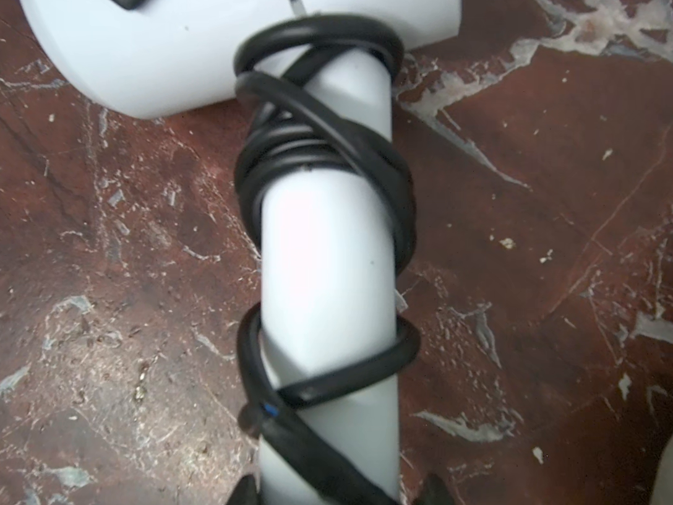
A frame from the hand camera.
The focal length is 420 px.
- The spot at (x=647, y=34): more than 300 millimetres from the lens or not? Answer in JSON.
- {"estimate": false}
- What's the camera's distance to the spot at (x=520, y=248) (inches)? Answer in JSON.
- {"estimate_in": 6.4}
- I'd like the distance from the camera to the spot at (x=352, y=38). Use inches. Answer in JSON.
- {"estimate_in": 3.9}
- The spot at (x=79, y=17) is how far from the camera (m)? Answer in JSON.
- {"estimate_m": 0.114}
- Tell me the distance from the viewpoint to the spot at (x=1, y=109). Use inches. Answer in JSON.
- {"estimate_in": 7.1}
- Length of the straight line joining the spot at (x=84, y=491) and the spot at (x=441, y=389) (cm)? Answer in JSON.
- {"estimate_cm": 14.6}
